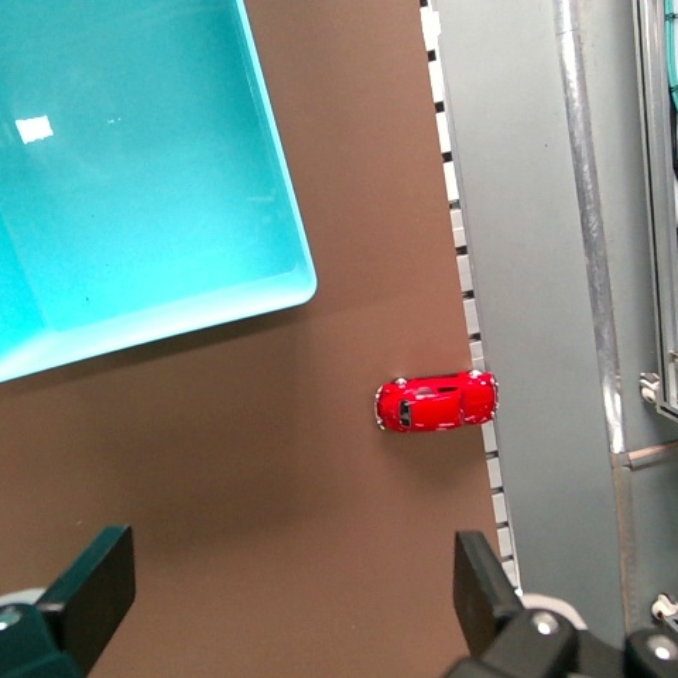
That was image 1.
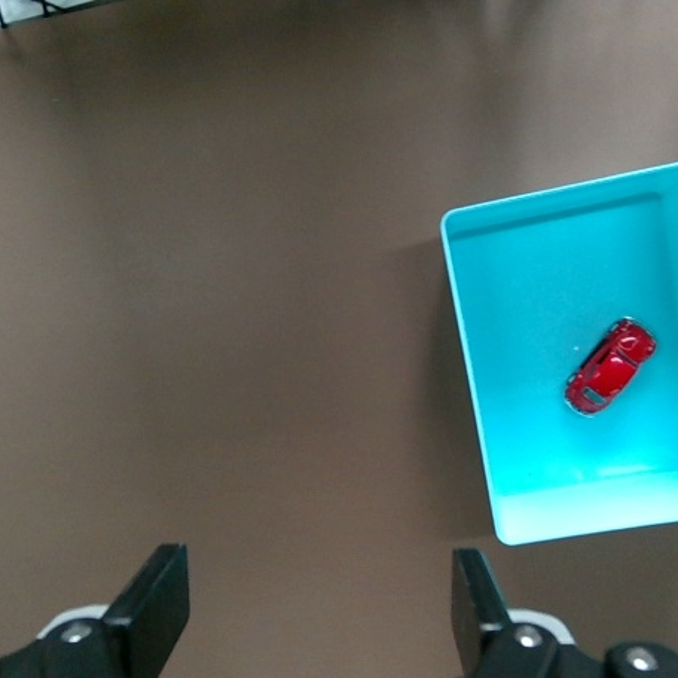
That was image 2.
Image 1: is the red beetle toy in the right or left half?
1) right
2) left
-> 1)
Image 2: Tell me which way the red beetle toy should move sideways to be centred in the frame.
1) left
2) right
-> 1)
